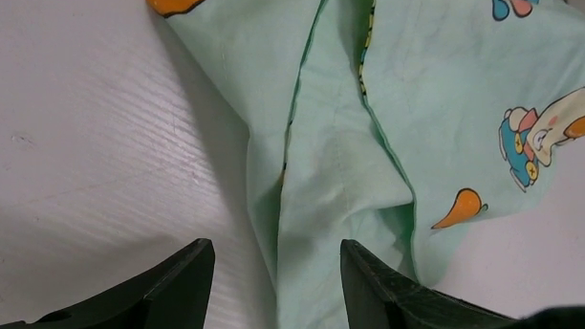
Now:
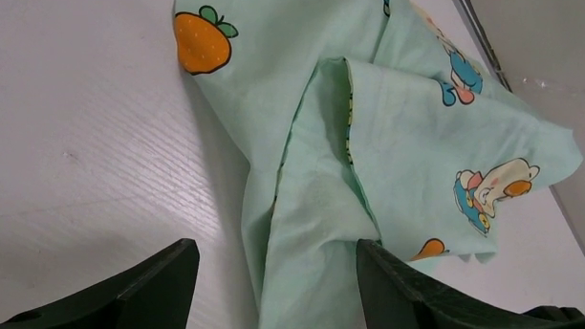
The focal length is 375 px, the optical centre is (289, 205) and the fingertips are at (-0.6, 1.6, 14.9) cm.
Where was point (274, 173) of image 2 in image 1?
[281, 135]
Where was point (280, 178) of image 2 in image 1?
[289, 140]
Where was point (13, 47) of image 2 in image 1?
out of view
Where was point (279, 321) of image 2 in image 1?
[301, 307]
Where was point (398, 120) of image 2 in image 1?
[431, 41]
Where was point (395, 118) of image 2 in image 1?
[428, 37]
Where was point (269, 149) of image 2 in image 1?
[271, 106]
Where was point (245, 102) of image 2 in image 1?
[234, 48]
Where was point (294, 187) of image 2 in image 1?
[308, 150]
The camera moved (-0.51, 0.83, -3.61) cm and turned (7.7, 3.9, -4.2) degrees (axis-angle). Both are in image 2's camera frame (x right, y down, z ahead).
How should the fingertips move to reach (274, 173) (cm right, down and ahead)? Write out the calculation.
Match in image 1: (281, 135)
Lens distortion: small
With the camera's turn undone = (281, 135) rotated by (-7.7, -3.9, 4.2) degrees = (259, 185)
Shift in x = 259 - 274 = -15 px
Pixels from centre = 259 - 289 = -30 px
Depth = (focal length · move right - pixels from centre · move ahead) / shift = (375 · (-0.51) - (-30) · (-3.61)) / (-15) = (-191.25 - 108.3) / (-15) = -299.55 / (-15) = 20.0 cm
Right of the camera = (x - centre x) · depth / focal length = (274 - 289) · 20.0 / 375 = -0.8 cm
Down from the camera = (y - centre y) · depth / focal length = (173 - 205) · 20.0 / 375 = -1.7 cm
From the fingertips = (right, down, depth) - fingertips = (-0.8, -1.7, 20.0) - (-0.6, 1.6, 14.9) = (-0.2, -3.3, 5.1) cm
Is that point where the fingertips would close? no
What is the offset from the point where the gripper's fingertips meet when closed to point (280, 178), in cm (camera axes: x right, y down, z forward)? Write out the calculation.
Match in image 1: (289, 140)
Lens distortion: small
With the camera's turn undone = (289, 140) rotated by (-7.7, -3.9, 4.2) degrees = (266, 190)
Shift in x = 266 - 280 = -14 px
Pixels from centre = 266 - 289 = -23 px
Depth = (focal length · move right - pixels from centre · move ahead) / shift = (375 · (-0.51) - (-23) · (-3.61)) / (-14) = (-191.25 - 83.03) / (-14) = -274.28 / (-14) = 19.6 cm
Right of the camera = (x - centre x) · depth / focal length = (280 - 289) · 19.6 / 375 = -0.5 cm
Down from the camera = (y - centre y) · depth / focal length = (178 - 205) · 19.6 / 375 = -1.4 cm
From the fingertips = (right, down, depth) - fingertips = (-0.5, -1.4, 19.6) - (-0.6, 1.6, 14.9) = (0.1, -3.0, 4.7) cm
Is that point where the fingertips would close? no
